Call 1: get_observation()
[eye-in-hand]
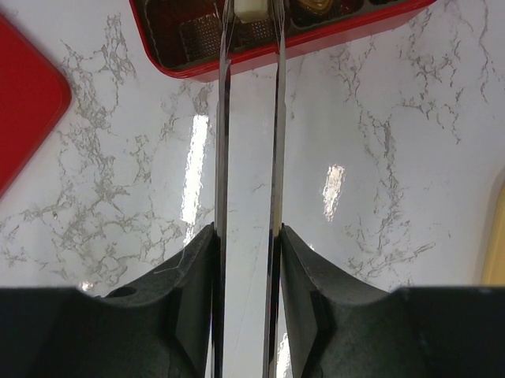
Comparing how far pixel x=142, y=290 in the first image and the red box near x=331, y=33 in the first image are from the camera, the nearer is pixel x=142, y=290 in the first image.
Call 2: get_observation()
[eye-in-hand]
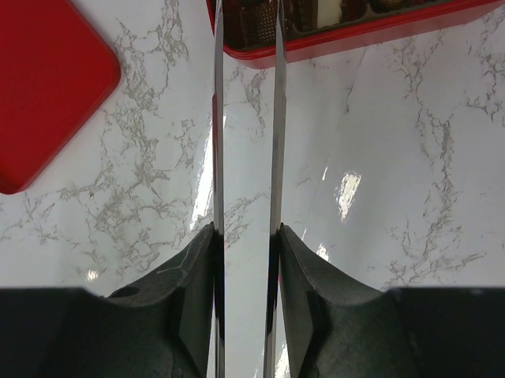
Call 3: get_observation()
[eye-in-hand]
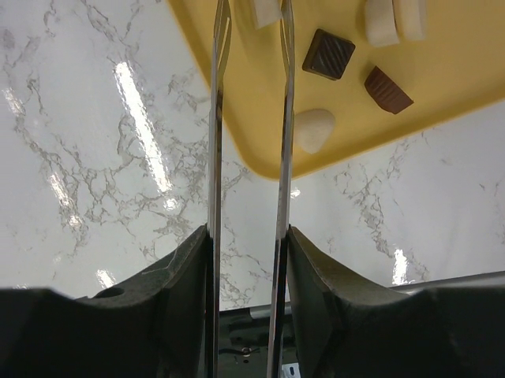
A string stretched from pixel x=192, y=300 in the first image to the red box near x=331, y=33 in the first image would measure 16.6 cm.
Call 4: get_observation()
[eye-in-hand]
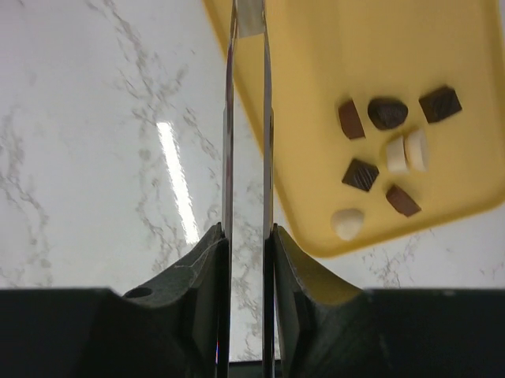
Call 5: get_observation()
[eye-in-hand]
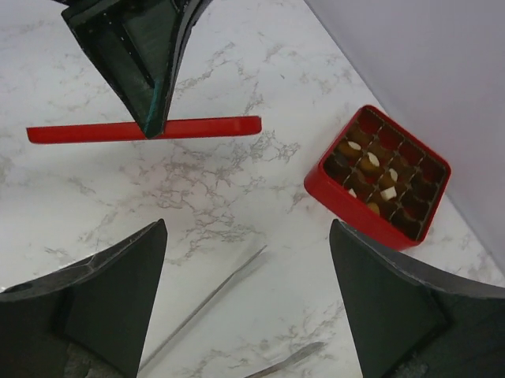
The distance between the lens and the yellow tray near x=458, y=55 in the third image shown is 21.1 cm.
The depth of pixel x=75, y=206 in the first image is 29.3 cm.
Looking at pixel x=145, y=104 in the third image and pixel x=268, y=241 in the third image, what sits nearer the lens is pixel x=145, y=104 in the third image.
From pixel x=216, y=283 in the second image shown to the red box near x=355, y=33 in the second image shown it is 15.7 cm.
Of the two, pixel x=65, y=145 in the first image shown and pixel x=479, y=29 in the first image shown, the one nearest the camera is pixel x=479, y=29 in the first image shown.
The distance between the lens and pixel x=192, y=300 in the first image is 8.6 cm.
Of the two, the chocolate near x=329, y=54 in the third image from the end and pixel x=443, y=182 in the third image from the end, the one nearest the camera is the chocolate near x=329, y=54 in the third image from the end.
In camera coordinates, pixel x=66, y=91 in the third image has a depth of 22.1 cm.
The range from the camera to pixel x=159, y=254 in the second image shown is 30.0 cm.
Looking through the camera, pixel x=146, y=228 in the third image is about 27.7 cm away.
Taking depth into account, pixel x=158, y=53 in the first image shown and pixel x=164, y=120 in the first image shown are 7.4 cm apart.
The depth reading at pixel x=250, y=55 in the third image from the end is 21.0 cm.
